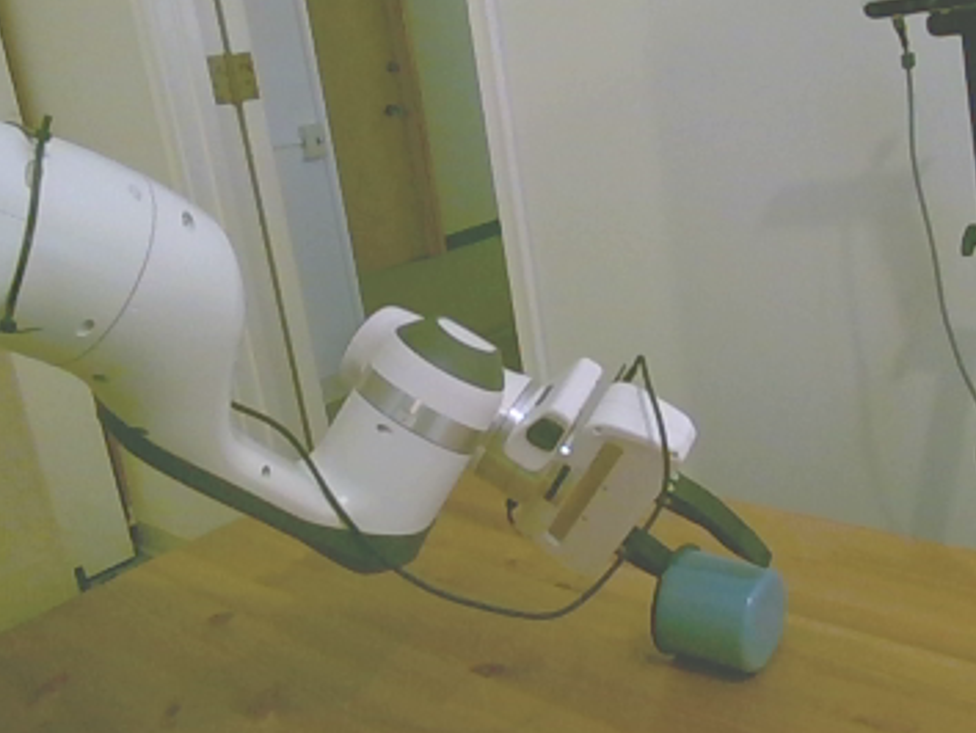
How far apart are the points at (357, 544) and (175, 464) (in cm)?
14.3
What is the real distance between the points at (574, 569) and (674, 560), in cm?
8.4
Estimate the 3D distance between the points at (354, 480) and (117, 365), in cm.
20.0
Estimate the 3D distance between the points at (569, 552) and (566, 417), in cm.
16.6
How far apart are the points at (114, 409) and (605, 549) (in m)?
0.40
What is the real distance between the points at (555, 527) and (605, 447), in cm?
11.5
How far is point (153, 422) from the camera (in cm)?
59.5
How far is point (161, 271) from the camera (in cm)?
54.6
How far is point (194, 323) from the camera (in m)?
0.57
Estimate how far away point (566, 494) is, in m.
0.84
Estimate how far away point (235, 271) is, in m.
0.59
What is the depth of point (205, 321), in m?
0.57
